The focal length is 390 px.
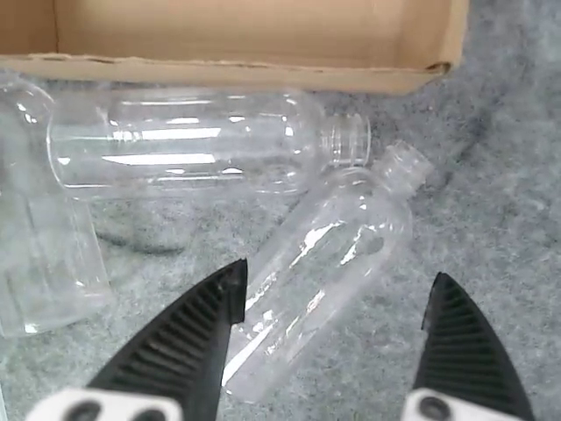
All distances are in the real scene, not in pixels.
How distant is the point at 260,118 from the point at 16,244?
0.13 meters

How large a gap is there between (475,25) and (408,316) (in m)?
0.12

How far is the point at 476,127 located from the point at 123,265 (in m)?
0.17

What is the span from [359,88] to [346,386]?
0.13 meters

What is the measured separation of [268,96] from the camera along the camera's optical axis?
163 millimetres

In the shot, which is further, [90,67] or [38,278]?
[38,278]

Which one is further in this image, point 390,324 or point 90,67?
point 390,324

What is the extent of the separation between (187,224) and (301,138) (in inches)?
2.52

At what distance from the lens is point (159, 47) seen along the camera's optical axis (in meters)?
0.17

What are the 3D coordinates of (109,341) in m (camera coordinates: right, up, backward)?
(-0.086, -0.063, -0.191)

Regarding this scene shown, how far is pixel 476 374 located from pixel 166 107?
147 mm

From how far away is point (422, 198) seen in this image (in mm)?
168

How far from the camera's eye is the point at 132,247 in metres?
0.18

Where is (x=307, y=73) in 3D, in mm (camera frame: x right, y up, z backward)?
(6, 42, -121)

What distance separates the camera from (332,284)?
0.18m

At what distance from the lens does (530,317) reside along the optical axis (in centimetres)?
17.3

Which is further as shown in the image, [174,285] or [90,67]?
[174,285]

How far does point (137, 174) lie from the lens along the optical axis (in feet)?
0.57

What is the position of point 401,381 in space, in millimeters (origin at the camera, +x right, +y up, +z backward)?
(52, -78, -183)

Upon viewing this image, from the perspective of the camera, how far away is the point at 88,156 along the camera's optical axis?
17.3 cm

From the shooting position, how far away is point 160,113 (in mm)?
168
